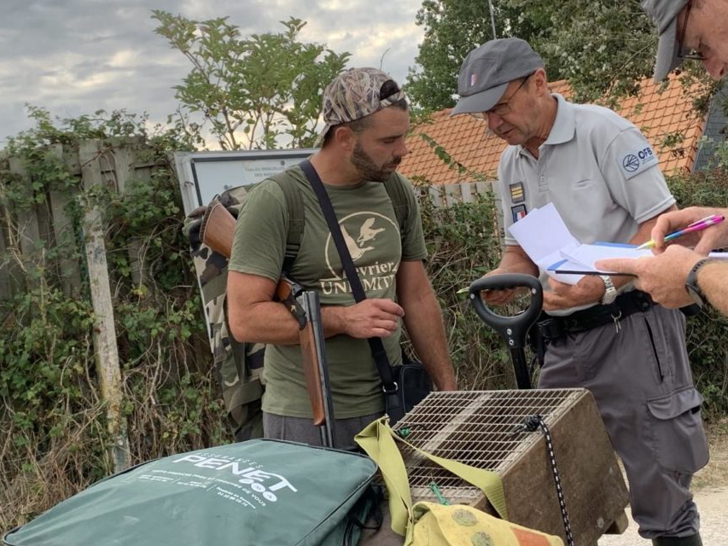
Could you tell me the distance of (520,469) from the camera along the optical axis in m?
1.81

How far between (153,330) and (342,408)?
236 centimetres

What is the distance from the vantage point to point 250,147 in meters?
5.41

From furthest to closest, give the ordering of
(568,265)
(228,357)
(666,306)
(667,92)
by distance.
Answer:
(667,92)
(228,357)
(568,265)
(666,306)

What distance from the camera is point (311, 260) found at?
285 centimetres

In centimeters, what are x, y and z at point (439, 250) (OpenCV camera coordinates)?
(55, -16, 603)

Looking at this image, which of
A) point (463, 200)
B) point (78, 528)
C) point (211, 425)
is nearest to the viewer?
point (78, 528)

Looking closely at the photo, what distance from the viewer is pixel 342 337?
114 inches

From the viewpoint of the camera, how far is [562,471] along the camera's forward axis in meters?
1.92

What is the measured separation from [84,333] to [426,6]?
2633cm

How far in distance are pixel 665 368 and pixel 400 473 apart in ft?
4.84

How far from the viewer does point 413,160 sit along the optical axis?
17.7m

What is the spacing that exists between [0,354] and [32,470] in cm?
66

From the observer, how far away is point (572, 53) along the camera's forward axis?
37.0 feet

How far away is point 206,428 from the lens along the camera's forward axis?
203 inches

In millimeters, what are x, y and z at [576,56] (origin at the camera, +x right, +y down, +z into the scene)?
(2860, -2911, 11240)

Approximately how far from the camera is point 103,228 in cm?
490

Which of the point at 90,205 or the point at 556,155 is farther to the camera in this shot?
the point at 90,205

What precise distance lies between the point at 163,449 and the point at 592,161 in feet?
10.4

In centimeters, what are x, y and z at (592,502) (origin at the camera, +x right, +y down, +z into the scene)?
(55, 55, 200)

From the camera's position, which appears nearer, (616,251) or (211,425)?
(616,251)

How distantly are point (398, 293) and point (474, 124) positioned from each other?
1725 cm

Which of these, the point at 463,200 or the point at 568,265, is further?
the point at 463,200
